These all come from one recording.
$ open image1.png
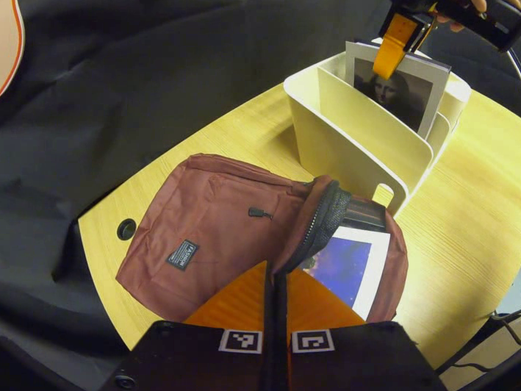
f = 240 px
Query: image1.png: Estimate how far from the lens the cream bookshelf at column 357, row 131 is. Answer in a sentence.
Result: From where the picture was taken, the cream bookshelf at column 357, row 131 is about 37.7 cm away.
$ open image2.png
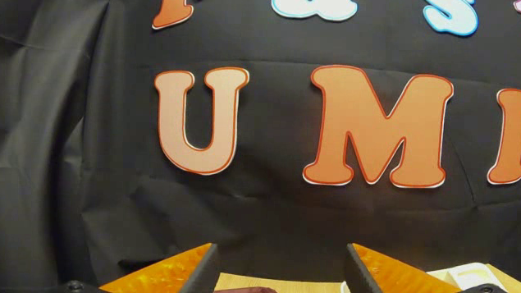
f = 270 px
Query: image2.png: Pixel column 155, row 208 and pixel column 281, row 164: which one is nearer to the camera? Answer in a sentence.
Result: Comparing pixel column 155, row 208 with pixel column 281, row 164, the nearer to the camera is pixel column 281, row 164.
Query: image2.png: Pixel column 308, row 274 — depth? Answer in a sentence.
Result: Seen from the camera, pixel column 308, row 274 lies at a depth of 73.5 cm.
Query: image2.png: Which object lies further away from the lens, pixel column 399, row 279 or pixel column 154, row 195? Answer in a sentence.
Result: Comparing how far pixel column 399, row 279 and pixel column 154, row 195 are from the camera, the farther is pixel column 154, row 195.
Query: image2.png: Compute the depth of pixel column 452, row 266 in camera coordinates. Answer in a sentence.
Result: Measured from the camera, pixel column 452, row 266 is 60.4 cm away.
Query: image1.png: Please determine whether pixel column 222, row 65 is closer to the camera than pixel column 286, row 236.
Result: no
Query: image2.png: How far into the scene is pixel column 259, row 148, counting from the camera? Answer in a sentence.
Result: The camera sees pixel column 259, row 148 at a depth of 68.7 cm.
